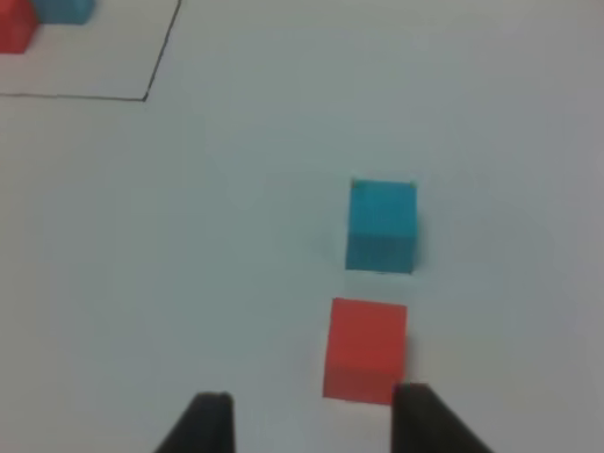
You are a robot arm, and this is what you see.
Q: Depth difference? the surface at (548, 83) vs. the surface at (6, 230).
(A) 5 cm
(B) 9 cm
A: B
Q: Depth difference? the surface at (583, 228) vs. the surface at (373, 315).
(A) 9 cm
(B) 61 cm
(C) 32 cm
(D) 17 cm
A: A
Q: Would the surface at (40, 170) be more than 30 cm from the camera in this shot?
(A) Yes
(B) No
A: A
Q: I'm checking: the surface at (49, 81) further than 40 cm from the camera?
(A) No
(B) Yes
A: B
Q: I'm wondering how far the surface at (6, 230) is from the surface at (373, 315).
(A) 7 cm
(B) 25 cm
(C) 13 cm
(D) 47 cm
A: B
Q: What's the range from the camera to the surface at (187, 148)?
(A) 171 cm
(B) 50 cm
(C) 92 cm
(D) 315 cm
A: B
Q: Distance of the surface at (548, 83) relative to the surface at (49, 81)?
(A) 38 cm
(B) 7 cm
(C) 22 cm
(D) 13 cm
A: A
